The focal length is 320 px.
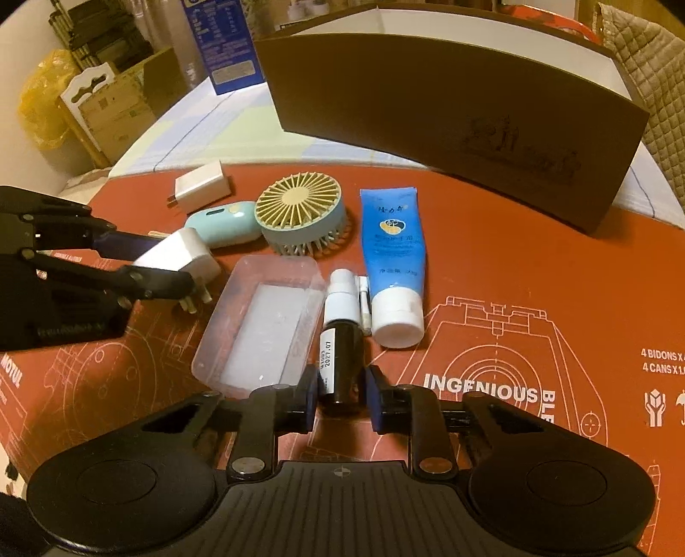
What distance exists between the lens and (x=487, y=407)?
0.261 feet

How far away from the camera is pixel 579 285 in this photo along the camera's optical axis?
179mm

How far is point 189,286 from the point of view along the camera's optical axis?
18.1cm

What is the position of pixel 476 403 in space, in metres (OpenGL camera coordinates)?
(0.039, -0.030, -0.083)

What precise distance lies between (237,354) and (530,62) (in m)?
0.259

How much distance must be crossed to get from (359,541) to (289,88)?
0.342 m

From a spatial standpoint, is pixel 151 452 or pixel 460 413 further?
pixel 460 413

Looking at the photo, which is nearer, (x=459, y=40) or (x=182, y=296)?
(x=182, y=296)

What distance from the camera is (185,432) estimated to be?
0.065 metres

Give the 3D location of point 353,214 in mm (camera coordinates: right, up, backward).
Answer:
(10, 65, -244)

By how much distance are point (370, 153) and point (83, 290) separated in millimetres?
261

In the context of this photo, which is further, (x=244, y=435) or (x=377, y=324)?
(x=377, y=324)

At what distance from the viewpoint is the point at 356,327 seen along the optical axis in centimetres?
16.5

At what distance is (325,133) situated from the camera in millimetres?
300

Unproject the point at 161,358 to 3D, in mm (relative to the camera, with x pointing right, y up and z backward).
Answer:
(-127, -44, -198)

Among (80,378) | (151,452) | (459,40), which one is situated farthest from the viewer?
(459,40)

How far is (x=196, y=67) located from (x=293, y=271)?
1.821 metres

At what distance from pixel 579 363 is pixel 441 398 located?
0.092 metres

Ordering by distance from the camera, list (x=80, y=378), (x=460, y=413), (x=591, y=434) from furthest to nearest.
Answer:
(x=80, y=378) → (x=591, y=434) → (x=460, y=413)

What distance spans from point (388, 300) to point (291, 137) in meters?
0.248

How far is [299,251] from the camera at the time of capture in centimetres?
21.6

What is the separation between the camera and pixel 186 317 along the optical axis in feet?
0.700

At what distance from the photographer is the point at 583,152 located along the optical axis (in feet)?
0.502
